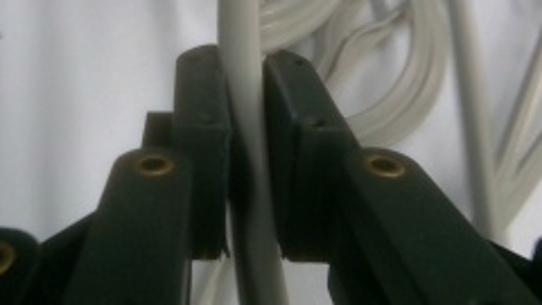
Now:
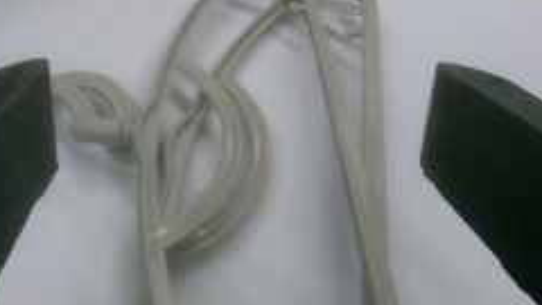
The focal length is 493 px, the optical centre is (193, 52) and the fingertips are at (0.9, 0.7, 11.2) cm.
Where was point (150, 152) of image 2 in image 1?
[334, 44]
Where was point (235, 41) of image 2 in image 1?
out of view
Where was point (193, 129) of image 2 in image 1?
[375, 39]
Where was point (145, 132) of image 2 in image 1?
[338, 23]
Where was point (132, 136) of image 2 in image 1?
[329, 18]
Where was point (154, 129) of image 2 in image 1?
[346, 24]
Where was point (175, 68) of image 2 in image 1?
out of view
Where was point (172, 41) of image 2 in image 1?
out of view
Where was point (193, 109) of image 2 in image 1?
[386, 20]
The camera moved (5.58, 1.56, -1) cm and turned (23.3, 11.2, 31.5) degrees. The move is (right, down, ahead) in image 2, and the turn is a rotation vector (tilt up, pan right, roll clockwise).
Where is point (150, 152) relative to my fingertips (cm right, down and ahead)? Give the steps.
In image 1: (334, 44)
Lens distortion: small
Corrected for the turn = (334, 44) rotated by (-23.3, -11.2, -31.5) degrees = (272, 191)
Disparity in x = 272 - 150 = 122 px
Pixels from centre = 272 - 193 = 79 px
Depth = (focal length × move right - pixels from centre × move ahead) / disparity = (493 × 5.58 - 79 × (-1)) / 122 = (2750.94 - (-79)) / 122 = 2829.94 / 122 = 23.2 cm
Right of the camera = (x - centre x) × depth / focal length = (150 - 193) × 23.2 / 493 = -2.0 cm
Down from the camera = (y - centre y) × depth / focal length = (152 - 52) × 23.2 / 493 = 4.7 cm
Offset = (right, down, depth) - fingertips = (-2.0, 4.7, 23.2) - (0.9, 0.7, 11.2) = (-2.9, 4.0, 12.0) cm
Is that point where the fingertips would close? no
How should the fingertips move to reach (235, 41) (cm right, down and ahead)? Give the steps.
In image 1: out of view, so can't triangulate
Estimated depth ≈ 31.4 cm
Right of the camera = (x - centre x) × depth / focal length = (235 - 193) × 31.4 / 493 = 2.7 cm
Down from the camera = (y - centre y) × depth / focal length = (41 - 52) × 31.4 / 493 = -0.7 cm
Offset = (right, down, depth) - fingertips = (2.7, -0.7, 31.4) - (0.9, 0.7, 11.2) = (1.8, -1.4, 20.2) cm
Is that point where the fingertips would close? no
